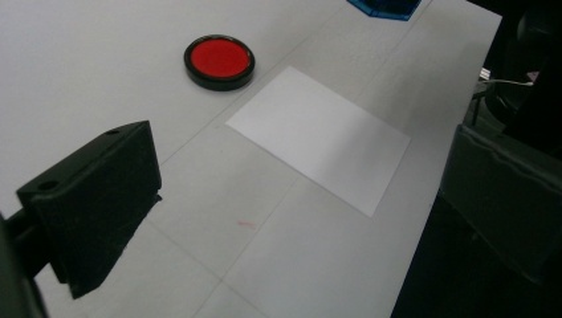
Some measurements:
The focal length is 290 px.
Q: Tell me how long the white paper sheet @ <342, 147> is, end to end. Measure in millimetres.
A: 147 mm or so.
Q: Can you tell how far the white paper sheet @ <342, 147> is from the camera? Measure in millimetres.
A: 266 mm or so.
